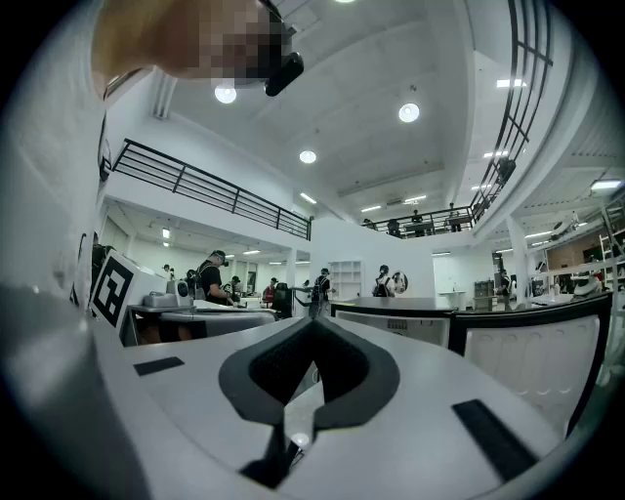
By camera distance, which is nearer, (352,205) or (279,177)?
(279,177)

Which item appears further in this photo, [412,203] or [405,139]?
[412,203]

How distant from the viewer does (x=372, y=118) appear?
3.00m

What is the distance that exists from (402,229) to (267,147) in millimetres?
5121

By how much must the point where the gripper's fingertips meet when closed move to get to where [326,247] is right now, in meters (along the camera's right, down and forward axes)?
(0.446, -0.043, 4.592)

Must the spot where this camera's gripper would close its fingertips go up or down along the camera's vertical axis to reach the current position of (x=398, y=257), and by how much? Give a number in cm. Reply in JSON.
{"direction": "down", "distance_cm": 20.2}

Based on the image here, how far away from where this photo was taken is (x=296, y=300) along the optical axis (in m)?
3.88

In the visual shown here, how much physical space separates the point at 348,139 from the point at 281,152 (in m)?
2.03

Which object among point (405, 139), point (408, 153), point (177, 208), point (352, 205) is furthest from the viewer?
point (352, 205)

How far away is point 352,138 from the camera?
364.7cm

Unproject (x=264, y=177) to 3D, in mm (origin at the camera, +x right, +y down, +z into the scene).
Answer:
(-1547, -2227, 4335)

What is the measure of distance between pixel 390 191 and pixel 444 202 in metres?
2.21

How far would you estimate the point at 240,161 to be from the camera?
3745mm

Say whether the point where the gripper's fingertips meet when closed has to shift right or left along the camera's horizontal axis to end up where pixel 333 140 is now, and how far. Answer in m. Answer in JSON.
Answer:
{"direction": "right", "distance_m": 0.606}

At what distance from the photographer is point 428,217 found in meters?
4.25

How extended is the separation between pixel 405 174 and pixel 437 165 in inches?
46.49

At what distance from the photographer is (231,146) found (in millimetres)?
3449

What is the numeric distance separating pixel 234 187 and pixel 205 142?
1568 mm

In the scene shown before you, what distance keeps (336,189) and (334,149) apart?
1.99 metres

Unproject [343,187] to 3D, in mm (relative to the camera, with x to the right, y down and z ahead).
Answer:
(1254, -2451, 5819)

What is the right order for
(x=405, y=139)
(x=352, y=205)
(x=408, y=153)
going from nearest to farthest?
(x=405, y=139), (x=408, y=153), (x=352, y=205)

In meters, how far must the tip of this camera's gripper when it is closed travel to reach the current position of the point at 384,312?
0.43

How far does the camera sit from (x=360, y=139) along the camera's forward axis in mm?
3656

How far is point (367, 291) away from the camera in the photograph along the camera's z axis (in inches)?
142.34

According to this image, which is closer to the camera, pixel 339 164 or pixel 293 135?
pixel 293 135

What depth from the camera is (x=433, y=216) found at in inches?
162.55

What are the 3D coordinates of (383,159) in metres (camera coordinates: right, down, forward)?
(2.343, -2.919, 4.250)
